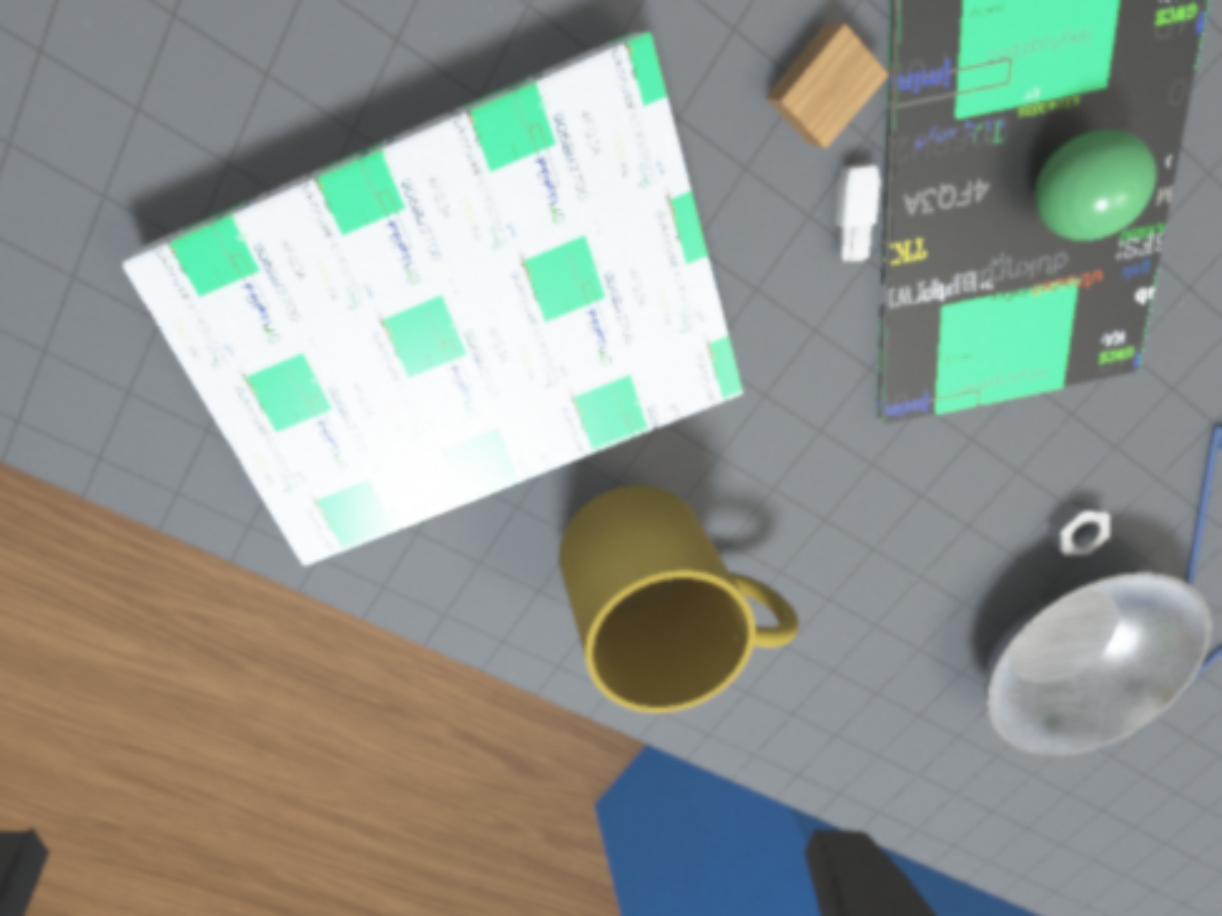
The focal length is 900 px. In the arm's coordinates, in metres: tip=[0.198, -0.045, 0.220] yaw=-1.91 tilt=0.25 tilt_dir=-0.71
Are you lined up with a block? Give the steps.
Block: at (826, 84)
Spot straight below the gripper: (415, 301)
Error right in the picture ≈ 0.167 m
Error up in the picture ≈ 0.081 m
Picture right, in the arm's axes = (cos(yaw), sin(yaw)) = (cos(-1.91), sin(-1.91)) = (-0.333, -0.943)
Picture up, in the arm's axes = (-sin(yaw), cos(yaw)) = (0.943, -0.333)
Move = error right * picture right + error up * picture up = 0.167 * (-0.333, -0.943) + 0.081 * (0.943, -0.333) = (0.021, -0.184) m
Goal = tip + move = (0.198, -0.045) + (0.021, -0.184) = (0.219, -0.229) m
Distance to move = sqrt(0.021^2 + (-0.184)^2) = 0.185 m
Lined up (within 0.02 m)? 0.185 >= 0.02, so no
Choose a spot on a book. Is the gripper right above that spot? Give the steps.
Book: at (452, 304)
Spot straight below the gripper: (415, 301)
Error right in the picture ≈ 0.016 m
Error up in the picture ≈ -0.002 m
Picture right, in the arm's axes = (cos(yaw), sin(yaw)) = (cos(-1.91), sin(-1.91)) = (-0.333, -0.943)
Picture up, in the arm's axes = (-sin(yaw), cos(yaw)) = (0.943, -0.333)
Move = error right * picture right + error up * picture up = 0.016 * (-0.333, -0.943) + (-0.002) * (0.943, -0.333) = (-0.007, -0.014) m
Goal = tip + move = (0.198, -0.045) + (-0.007, -0.014) = (0.191, -0.059) m
Distance to move = sqrt((-0.007)^2 + (-0.014)^2) = 0.016 m
Lined up (within 0.02 m)? 0.016 < 0.02, so yes
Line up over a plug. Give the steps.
Plug: at (856, 209)
Spot straight below the gripper: (415, 301)
Error right in the picture ≈ 0.193 m
Error up in the picture ≈ 0.033 m
Picture right, in the arm's axes = (cos(yaw), sin(yaw)) = (cos(-1.91), sin(-1.91)) = (-0.333, -0.943)
Picture up, in the arm's axes = (-sin(yaw), cos(yaw)) = (0.943, -0.333)
Move = error right * picture right + error up * picture up = 0.193 * (-0.333, -0.943) + 0.033 * (0.943, -0.333) = (-0.033, -0.193) m
Goal = tip + move = (0.198, -0.045) + (-0.033, -0.193) = (0.165, -0.238) m
Distance to move = sqrt((-0.033)^2 + (-0.193)^2) = 0.196 m
Already lined up (within 0.02 m)? 0.196 >= 0.02, so no
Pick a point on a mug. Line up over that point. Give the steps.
Mug: at (663, 621)
Spot straight below the gripper: (415, 301)
Error right in the picture ≈ 0.126 m
Error up in the picture ≈ -0.175 m
Picture right, in the arm's axes = (cos(yaw), sin(yaw)) = (cos(-1.91), sin(-1.91)) = (-0.333, -0.943)
Picture up, in the arm's axes = (-sin(yaw), cos(yaw)) = (0.943, -0.333)
Move = error right * picture right + error up * picture up = 0.126 * (-0.333, -0.943) + (-0.175) * (0.943, -0.333) = (-0.207, -0.061) m
Goal = tip + move = (0.198, -0.045) + (-0.207, -0.061) = (-0.009, -0.106) m
Distance to move = sqrt((-0.207)^2 + (-0.061)^2) = 0.216 m
Already lined up (within 0.02 m)? 0.216 >= 0.02, so no
